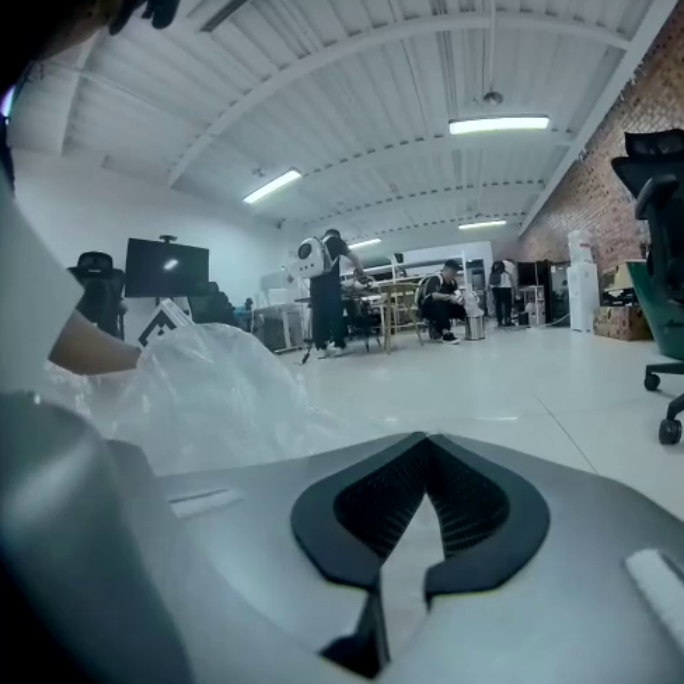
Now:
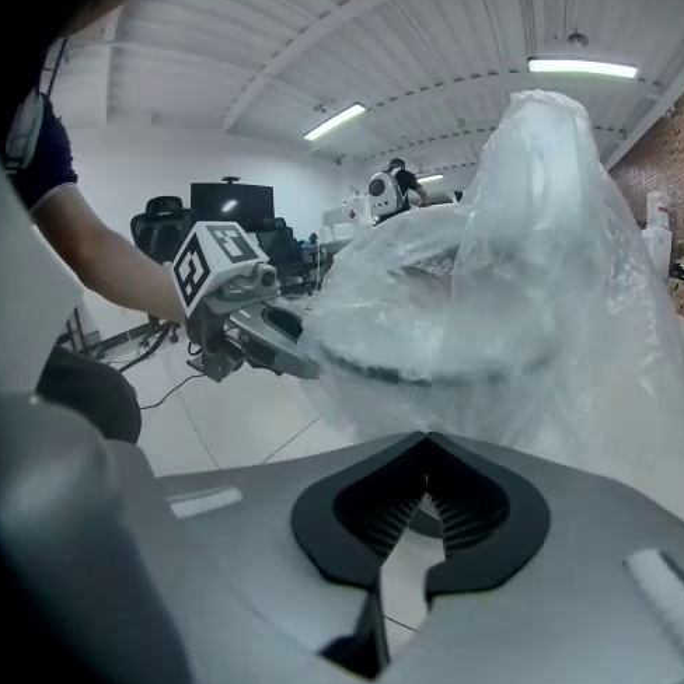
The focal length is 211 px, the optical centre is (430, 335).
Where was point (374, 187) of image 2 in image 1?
[303, 250]
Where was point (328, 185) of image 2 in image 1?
[263, 252]
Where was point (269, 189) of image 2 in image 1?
[205, 252]
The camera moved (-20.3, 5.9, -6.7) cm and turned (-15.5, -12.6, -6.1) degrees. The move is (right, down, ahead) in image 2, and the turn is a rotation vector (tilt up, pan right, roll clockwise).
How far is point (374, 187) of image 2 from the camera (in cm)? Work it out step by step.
Same point in image 1: (303, 250)
Lens distortion: too large to triangulate
Depth by eye ≈ 187.6 cm
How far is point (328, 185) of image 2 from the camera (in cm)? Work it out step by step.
Same point in image 1: (263, 252)
Lens distortion: too large to triangulate
Depth by eye ≈ 367.5 cm
